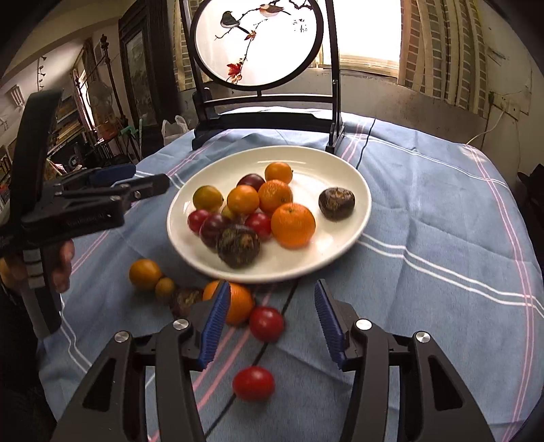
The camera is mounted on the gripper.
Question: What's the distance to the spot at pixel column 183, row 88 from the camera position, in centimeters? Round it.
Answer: 92 centimeters

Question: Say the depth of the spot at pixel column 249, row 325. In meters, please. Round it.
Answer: 0.16 meters

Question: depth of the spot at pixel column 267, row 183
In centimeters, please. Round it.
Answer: 24 centimeters

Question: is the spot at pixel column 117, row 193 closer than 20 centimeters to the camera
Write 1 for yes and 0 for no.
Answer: 1

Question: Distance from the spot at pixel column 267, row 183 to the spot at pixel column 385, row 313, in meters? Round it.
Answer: 0.19 meters

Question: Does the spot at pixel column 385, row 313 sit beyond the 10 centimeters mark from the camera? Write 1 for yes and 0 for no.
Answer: 1

